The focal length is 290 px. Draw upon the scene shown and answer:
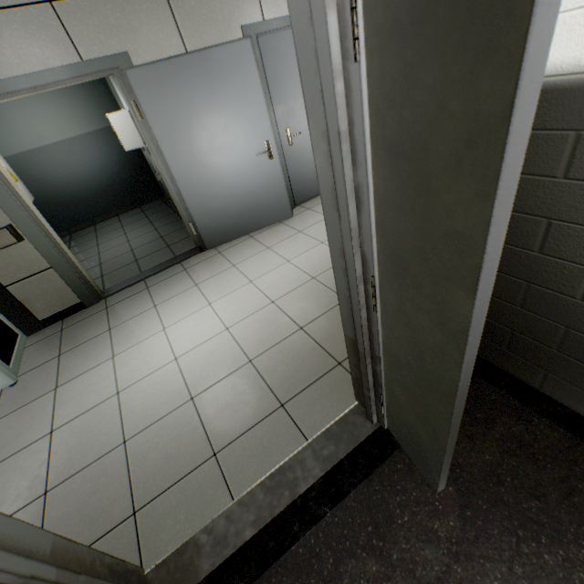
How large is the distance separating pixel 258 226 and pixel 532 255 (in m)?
3.29

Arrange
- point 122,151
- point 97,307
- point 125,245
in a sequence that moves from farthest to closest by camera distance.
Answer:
point 122,151, point 125,245, point 97,307

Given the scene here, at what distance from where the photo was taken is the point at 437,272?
2.42 ft

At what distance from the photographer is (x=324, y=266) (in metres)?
3.12

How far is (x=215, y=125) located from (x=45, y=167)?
454 centimetres

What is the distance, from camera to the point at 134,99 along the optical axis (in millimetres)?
2996

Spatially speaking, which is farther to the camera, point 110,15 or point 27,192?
point 27,192

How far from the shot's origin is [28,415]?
94.7 inches

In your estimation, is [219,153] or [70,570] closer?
[70,570]

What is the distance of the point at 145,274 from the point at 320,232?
2384 millimetres

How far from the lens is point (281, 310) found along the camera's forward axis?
272 cm

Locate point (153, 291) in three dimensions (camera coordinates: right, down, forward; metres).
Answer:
(-1.67, -0.01, 3.54)

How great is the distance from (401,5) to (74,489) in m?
2.68

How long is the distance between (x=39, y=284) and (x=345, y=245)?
12.2 ft

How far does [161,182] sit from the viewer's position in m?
6.04

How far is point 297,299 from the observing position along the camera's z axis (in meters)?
2.79

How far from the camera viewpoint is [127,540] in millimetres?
1542

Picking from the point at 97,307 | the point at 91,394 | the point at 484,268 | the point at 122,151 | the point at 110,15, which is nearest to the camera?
the point at 484,268

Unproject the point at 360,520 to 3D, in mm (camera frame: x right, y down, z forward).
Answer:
(327, 1086, 1387)

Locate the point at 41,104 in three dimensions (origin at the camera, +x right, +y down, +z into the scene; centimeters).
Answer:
(-450, -337, 525)

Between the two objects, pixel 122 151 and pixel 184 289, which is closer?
pixel 184 289

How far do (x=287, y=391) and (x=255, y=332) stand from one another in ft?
2.28

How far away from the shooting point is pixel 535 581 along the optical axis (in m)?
1.12
